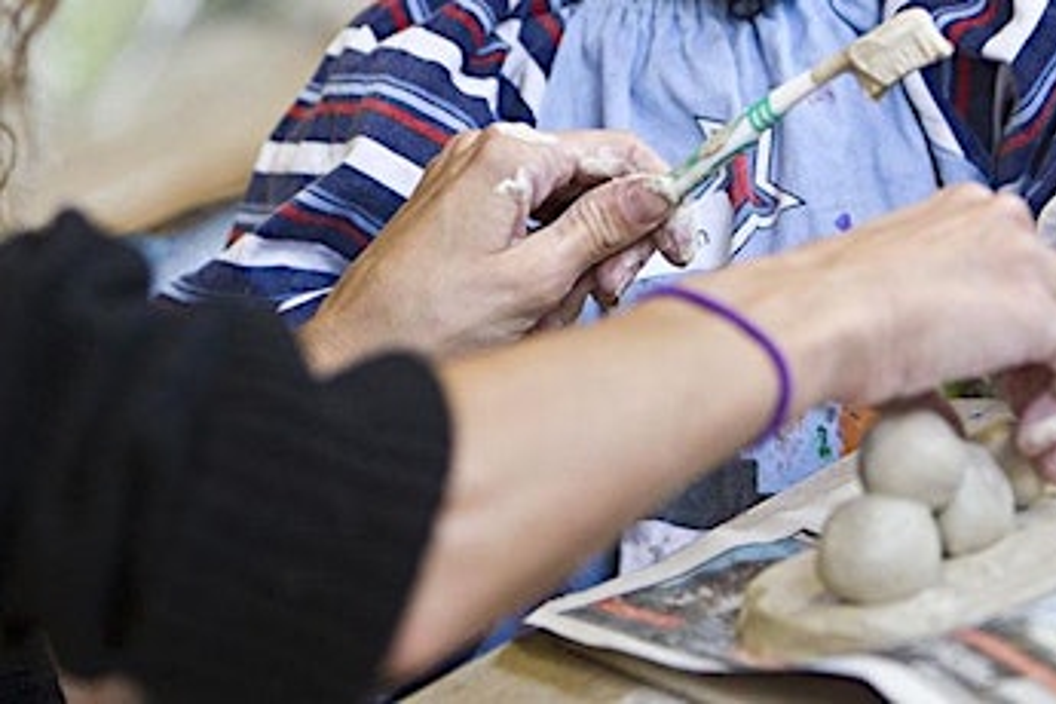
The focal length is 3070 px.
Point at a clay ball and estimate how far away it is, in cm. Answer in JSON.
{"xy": [880, 549], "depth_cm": 113.4}
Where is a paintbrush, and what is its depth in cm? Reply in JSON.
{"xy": [852, 59], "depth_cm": 126.1}
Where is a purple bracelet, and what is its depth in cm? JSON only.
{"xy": [754, 335], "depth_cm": 105.5}
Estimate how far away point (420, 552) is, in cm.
98.5
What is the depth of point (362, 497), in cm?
98.2
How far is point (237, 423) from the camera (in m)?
0.978
